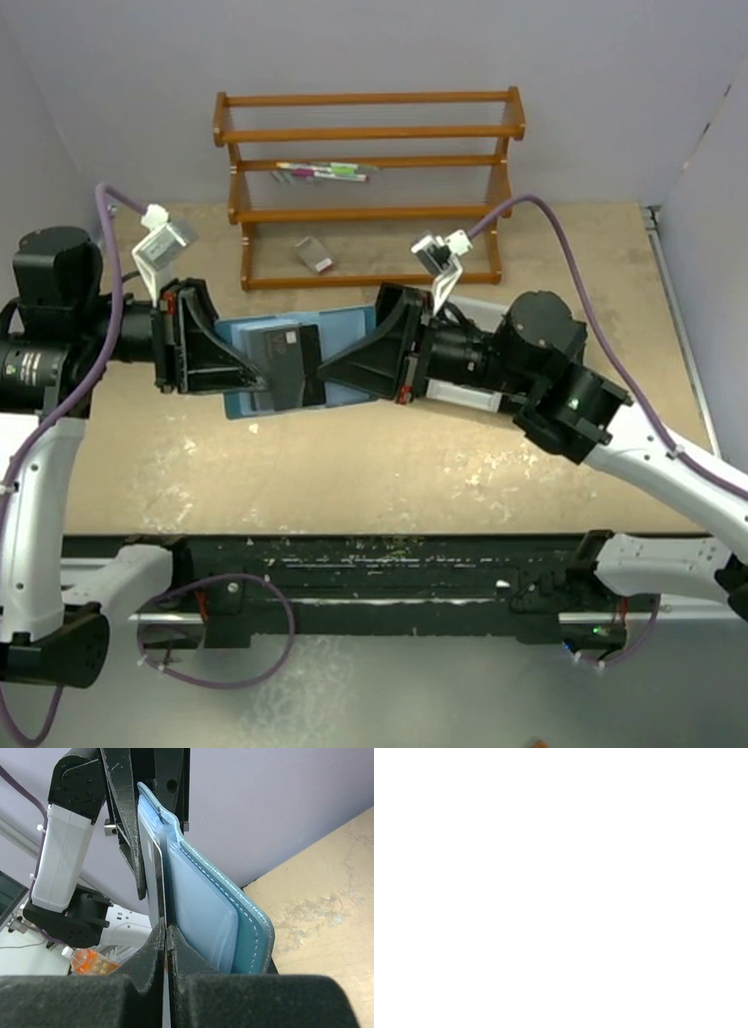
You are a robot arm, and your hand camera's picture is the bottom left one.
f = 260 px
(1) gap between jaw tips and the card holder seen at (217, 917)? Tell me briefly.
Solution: 2.0 in from the fingertips.
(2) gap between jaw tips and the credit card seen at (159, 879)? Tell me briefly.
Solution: 1.2 in from the fingertips.
